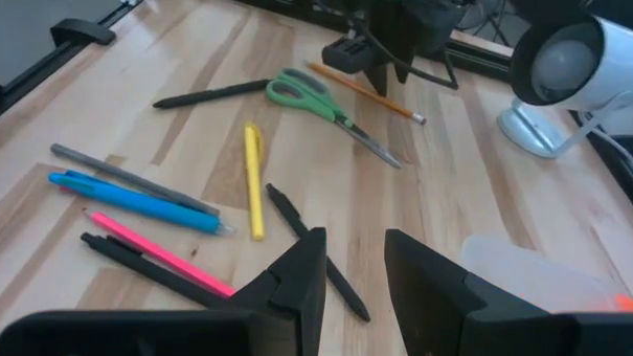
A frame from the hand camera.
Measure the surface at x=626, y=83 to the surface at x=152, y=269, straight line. About 51.2 centimeters.
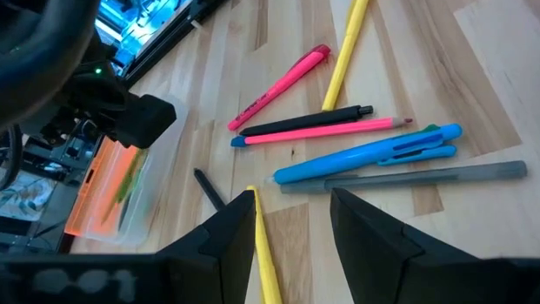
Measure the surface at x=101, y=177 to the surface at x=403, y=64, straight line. About 52.9 centimeters.
